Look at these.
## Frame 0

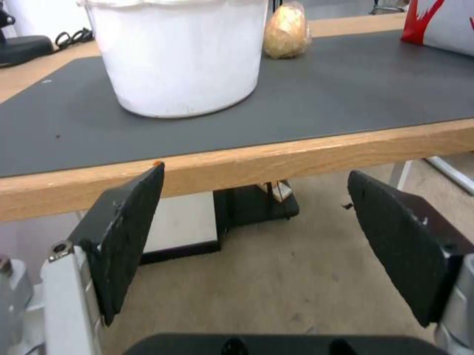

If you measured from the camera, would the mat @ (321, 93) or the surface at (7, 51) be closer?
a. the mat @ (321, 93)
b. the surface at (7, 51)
a
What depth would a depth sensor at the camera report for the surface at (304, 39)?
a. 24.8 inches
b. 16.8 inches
b
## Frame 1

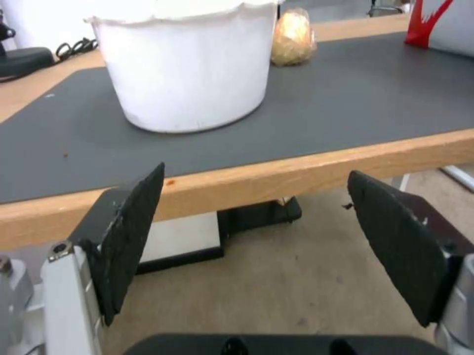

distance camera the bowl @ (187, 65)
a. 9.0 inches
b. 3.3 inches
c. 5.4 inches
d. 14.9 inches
a
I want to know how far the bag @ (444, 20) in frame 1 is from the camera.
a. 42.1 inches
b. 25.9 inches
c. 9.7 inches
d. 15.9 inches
d
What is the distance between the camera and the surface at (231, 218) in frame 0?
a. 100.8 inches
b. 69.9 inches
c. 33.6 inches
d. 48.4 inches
d
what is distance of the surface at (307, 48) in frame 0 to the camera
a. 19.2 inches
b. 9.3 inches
a
